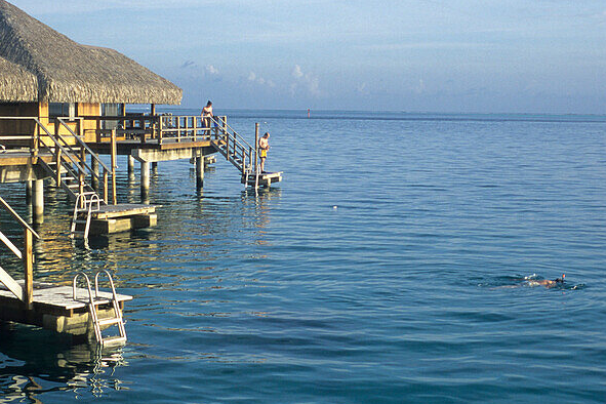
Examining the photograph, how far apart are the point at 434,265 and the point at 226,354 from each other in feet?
31.8

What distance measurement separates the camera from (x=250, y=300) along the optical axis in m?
19.0

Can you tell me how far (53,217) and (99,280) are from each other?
1258 cm

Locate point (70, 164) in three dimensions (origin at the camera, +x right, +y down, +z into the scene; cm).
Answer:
(-793, -127, 3050)

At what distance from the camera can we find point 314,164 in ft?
220

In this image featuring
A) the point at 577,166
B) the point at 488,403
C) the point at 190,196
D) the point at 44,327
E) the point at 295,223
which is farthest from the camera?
the point at 577,166

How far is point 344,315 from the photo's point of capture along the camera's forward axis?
1776 cm

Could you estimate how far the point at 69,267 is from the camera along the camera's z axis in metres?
22.3

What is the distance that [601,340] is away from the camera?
15590 millimetres

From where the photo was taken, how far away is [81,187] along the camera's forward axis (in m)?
27.2

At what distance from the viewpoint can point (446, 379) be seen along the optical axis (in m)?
13.4

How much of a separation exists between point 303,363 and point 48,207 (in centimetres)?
2378

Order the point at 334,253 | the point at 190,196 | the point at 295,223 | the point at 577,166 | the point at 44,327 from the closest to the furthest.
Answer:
the point at 44,327, the point at 334,253, the point at 295,223, the point at 190,196, the point at 577,166

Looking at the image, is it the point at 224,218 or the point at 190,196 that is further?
the point at 190,196

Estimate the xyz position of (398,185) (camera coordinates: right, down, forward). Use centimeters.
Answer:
(533, -94, 4885)

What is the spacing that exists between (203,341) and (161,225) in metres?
15.9

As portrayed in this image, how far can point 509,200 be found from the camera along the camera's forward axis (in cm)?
3994

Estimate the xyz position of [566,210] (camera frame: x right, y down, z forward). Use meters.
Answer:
(10.92, 0.36, 35.88)

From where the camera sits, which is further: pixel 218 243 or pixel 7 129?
pixel 7 129

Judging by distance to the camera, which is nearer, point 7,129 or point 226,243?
point 226,243

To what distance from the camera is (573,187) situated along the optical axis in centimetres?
4735

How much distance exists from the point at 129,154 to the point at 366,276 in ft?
60.5

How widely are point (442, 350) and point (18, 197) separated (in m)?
29.3
